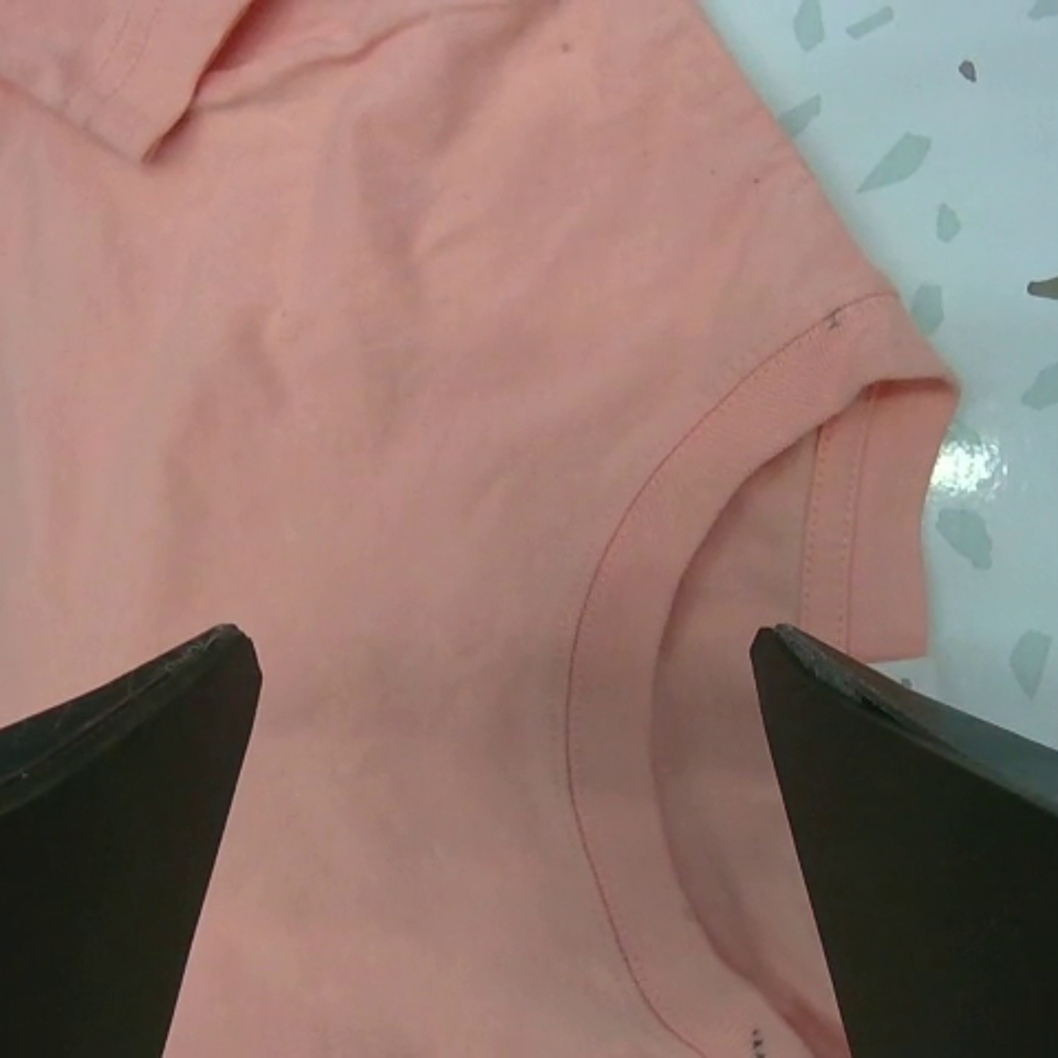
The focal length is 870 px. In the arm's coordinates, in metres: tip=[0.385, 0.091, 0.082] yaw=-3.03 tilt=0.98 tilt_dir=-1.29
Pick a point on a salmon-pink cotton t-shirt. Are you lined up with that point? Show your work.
Salmon-pink cotton t-shirt: pixel (439, 342)
Going straight down, the gripper lands at: (569, 636)
Error right in the image ≈ -0.033 m
Error up in the image ≈ 0.075 m
Image right, in the arm's axes = (cos(yaw), sin(yaw)) = (cos(-3.03), sin(-3.03)) = (-0.994, -0.111)
Image up, in the arm's axes = (-sin(yaw), cos(yaw)) = (0.111, -0.994)
Move = error right · image right + error up · image up = -0.033 · (-0.994, -0.111) + 0.075 · (0.111, -0.994) = (0.041, -0.071) m
Target = tip + move = (0.385, 0.091) + (0.041, -0.071) = (0.426, 0.020) m
Distance to move = √(0.041² + (-0.071)²) = 0.082 m
Lined up (within 0.02 m)? 0.082 ≥ 0.02, so no
